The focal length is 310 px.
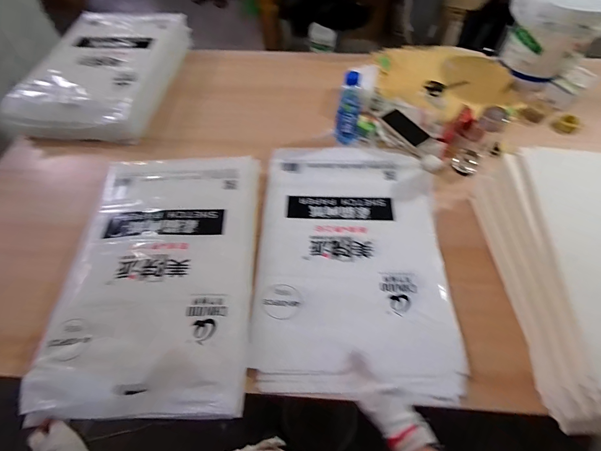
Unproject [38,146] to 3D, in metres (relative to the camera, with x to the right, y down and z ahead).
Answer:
(-0.782, -0.236, 0.942)

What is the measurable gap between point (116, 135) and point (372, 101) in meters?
0.776

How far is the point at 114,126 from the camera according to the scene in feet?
2.978

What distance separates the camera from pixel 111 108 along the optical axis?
35.88 inches

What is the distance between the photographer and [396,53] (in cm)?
116.2

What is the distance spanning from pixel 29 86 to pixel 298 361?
108.4cm

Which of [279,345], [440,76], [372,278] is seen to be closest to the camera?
[279,345]

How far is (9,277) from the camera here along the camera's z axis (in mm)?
801

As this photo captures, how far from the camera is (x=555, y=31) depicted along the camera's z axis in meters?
0.911

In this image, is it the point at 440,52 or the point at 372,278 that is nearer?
the point at 372,278

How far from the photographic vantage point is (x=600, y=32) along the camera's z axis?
0.905m

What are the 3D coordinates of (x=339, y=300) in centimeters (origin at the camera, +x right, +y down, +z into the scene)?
(8.5, 16.4, 68.5)

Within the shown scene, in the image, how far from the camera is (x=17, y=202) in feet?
2.548

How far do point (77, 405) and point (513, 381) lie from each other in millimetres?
791

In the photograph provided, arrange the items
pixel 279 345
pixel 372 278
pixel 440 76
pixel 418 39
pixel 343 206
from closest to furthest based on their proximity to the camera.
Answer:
pixel 279 345
pixel 372 278
pixel 343 206
pixel 440 76
pixel 418 39

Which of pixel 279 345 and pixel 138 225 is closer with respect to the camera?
pixel 279 345

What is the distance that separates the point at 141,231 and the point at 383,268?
0.558 meters

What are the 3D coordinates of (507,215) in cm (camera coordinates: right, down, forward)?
(45.1, -2.3, 67.8)

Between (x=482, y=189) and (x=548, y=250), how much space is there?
0.764 feet

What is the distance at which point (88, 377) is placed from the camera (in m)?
0.579

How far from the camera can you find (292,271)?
0.714 meters

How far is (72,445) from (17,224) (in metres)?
0.550

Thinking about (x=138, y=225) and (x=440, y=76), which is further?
(x=440, y=76)
